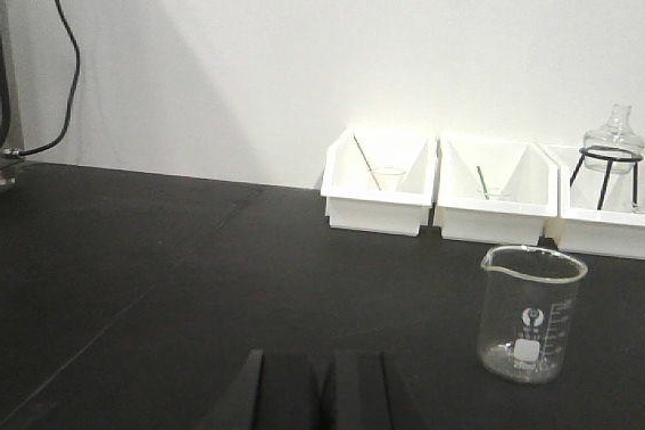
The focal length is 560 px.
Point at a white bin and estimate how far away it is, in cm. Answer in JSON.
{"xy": [388, 198], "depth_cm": 77.4}
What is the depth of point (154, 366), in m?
0.472
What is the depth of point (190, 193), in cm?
95.7
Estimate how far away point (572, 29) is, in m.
0.879
